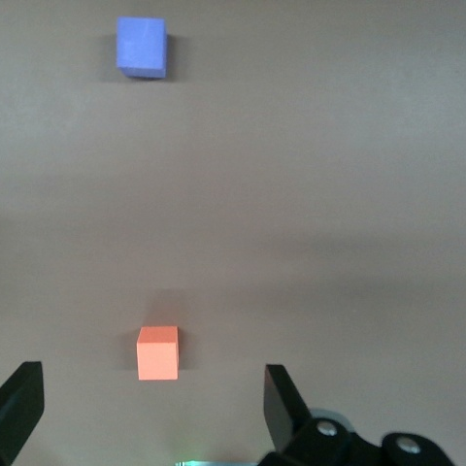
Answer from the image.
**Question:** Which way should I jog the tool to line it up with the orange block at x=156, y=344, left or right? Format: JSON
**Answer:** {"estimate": "left"}

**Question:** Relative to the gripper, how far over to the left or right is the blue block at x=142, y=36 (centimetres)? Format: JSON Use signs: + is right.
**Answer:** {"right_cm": -3.6}

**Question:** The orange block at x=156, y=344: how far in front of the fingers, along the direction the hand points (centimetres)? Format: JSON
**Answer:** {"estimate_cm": 39.9}

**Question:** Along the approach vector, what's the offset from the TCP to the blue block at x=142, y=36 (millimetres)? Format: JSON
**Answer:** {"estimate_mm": 343}

